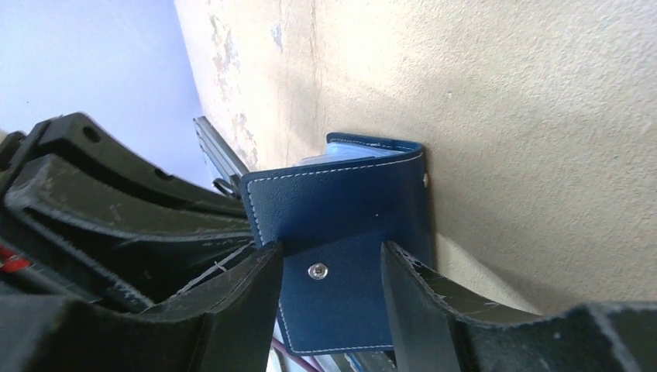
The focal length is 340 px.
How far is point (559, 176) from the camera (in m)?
0.099
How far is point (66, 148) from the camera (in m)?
0.124
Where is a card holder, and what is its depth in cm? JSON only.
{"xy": [334, 207], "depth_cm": 14.8}
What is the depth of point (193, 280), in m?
0.160
